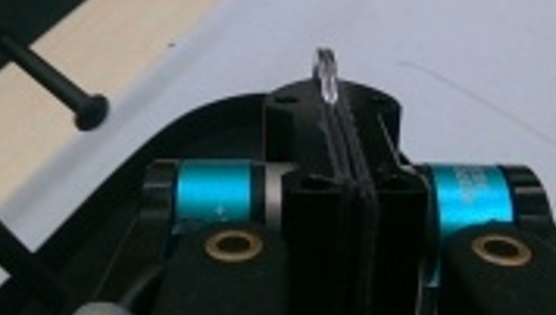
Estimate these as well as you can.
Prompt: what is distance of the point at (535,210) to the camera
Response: The distance between the lens and the point at (535,210) is 0.087 m.

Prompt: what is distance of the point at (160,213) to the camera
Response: The distance between the lens and the point at (160,213) is 0.085 m.

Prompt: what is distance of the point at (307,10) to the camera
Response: The distance between the lens and the point at (307,10) is 0.393 m.

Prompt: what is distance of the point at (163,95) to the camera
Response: The distance between the lens and the point at (163,95) is 0.369 m.

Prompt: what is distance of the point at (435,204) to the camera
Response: The distance between the lens and the point at (435,204) is 0.086 m.

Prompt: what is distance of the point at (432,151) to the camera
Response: The distance between the lens and the point at (432,151) is 0.347 m.

